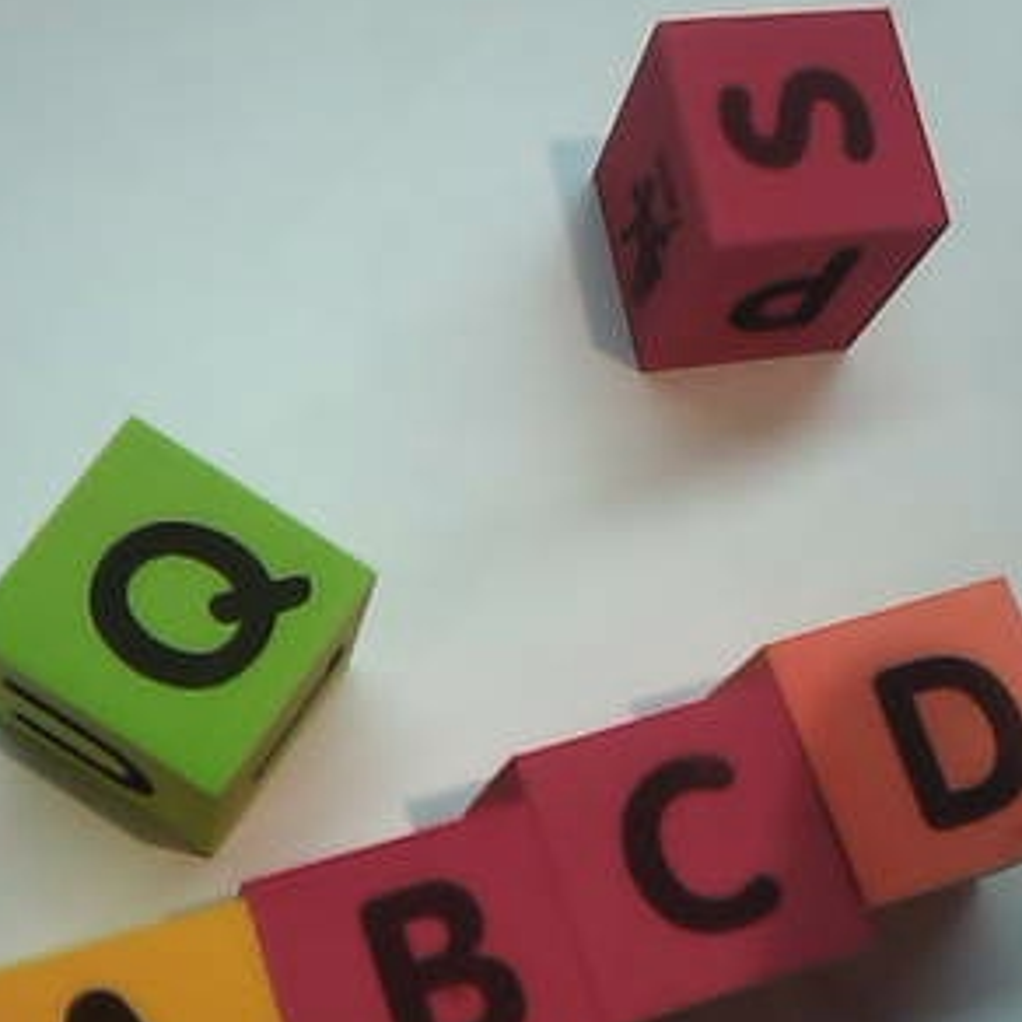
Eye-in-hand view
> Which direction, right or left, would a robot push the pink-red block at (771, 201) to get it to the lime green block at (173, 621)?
Left.
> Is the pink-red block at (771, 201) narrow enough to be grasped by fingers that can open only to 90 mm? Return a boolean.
True
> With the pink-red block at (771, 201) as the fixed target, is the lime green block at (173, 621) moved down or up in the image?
Up.
